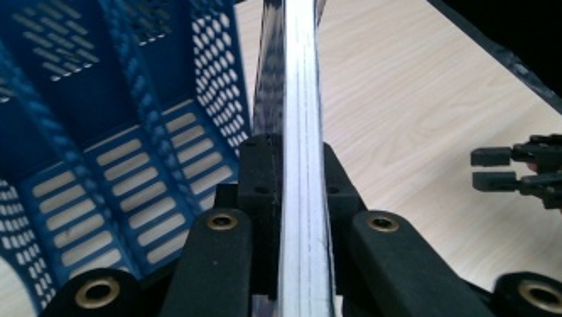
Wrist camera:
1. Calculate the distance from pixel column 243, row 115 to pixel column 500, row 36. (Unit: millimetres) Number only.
1324
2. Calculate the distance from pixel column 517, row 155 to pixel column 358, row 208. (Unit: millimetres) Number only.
431
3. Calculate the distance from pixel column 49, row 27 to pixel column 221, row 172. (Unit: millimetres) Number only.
252
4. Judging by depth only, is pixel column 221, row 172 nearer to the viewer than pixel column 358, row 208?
No.
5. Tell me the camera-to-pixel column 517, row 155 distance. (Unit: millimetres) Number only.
436
